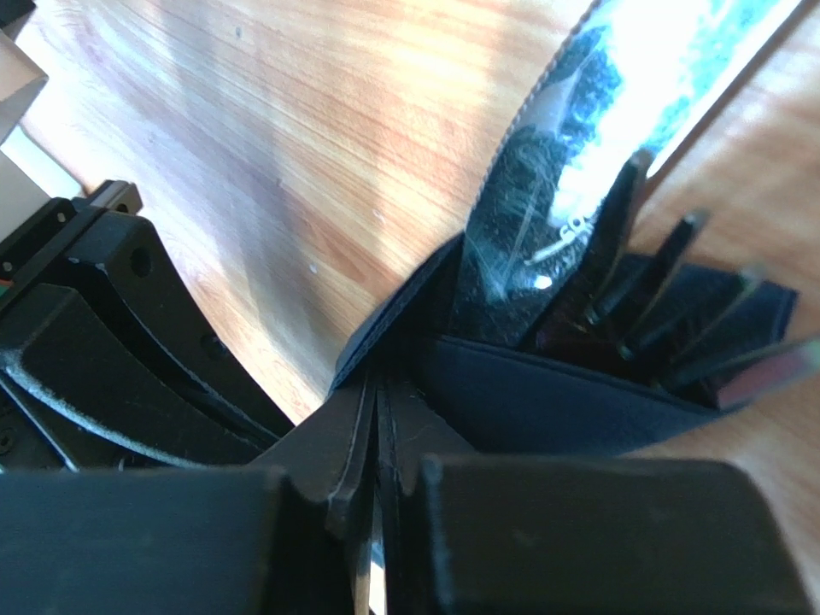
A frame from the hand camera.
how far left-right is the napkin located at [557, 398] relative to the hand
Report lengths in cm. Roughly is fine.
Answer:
Right by 3 cm.
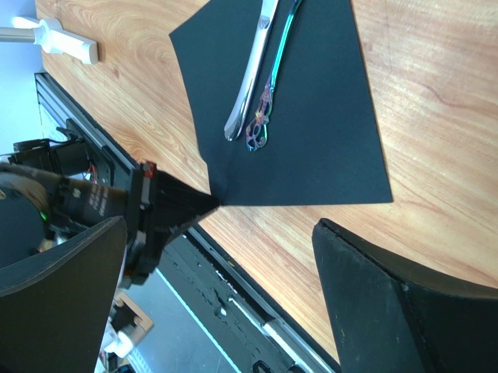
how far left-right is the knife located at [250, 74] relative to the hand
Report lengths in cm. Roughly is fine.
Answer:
Right by 3 cm.
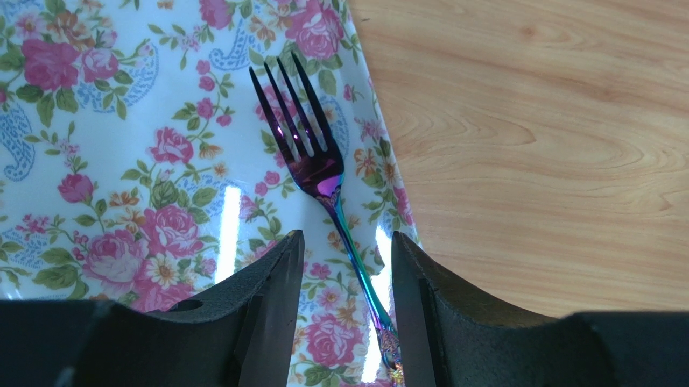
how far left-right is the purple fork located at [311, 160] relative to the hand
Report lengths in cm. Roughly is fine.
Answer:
Left by 2 cm.
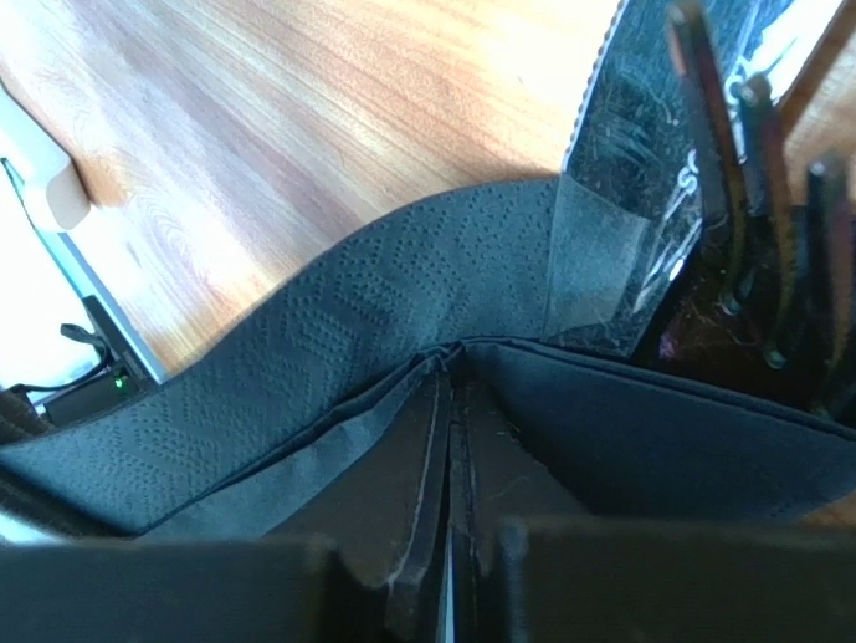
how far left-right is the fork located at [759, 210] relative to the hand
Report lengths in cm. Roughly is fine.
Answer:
Right by 3 cm.
